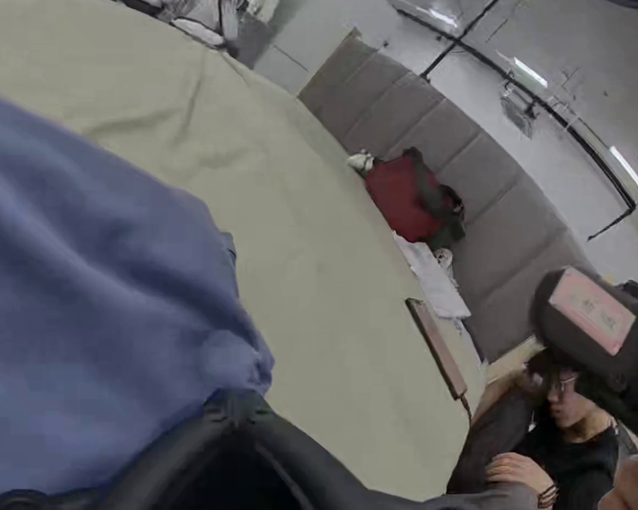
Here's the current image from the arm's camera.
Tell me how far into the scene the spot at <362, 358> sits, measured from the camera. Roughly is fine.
27 cm.
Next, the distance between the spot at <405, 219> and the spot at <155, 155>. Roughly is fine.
58 cm.
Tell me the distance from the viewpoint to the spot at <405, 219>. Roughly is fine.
70 cm.
